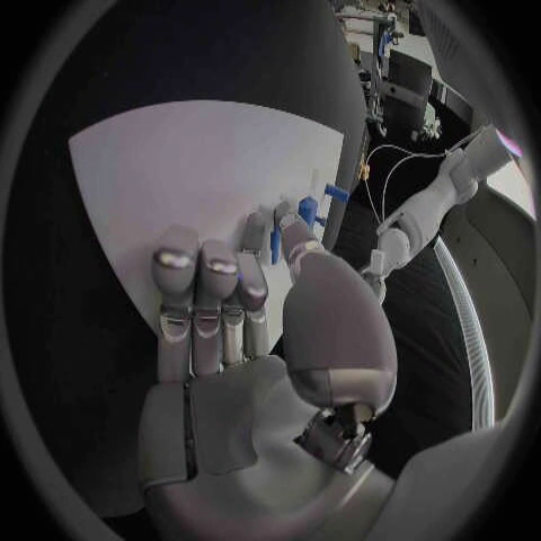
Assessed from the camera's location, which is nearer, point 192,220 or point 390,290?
point 192,220

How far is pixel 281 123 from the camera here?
10.8 cm

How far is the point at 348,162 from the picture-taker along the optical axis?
38.9 centimetres

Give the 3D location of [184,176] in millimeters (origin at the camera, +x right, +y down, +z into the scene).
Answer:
(-43, -39, 67)

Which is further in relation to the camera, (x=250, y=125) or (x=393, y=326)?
(x=393, y=326)

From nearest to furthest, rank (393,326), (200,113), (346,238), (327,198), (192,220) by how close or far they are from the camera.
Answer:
(200,113)
(192,220)
(327,198)
(393,326)
(346,238)

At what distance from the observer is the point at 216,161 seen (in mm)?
80

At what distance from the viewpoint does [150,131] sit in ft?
0.145

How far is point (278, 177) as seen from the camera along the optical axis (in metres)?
0.135

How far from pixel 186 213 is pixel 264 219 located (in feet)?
0.246

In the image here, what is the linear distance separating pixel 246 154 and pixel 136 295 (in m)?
0.100

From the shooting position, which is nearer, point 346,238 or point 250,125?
point 250,125

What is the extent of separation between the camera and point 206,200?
85mm

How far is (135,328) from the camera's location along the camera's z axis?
7.2 centimetres

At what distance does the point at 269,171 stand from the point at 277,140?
2.4 cm

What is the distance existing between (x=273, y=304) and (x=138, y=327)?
0.200 meters

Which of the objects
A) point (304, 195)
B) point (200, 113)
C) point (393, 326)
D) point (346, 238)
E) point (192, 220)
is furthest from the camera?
point (346, 238)

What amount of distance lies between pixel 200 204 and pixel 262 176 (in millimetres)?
58

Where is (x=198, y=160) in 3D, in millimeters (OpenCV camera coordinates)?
(-37, -48, 71)

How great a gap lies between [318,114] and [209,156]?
170 millimetres

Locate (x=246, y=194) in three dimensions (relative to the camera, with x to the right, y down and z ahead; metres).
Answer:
(-0.015, -0.046, 0.110)

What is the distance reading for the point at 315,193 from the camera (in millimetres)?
219

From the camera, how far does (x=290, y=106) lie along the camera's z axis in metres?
0.110
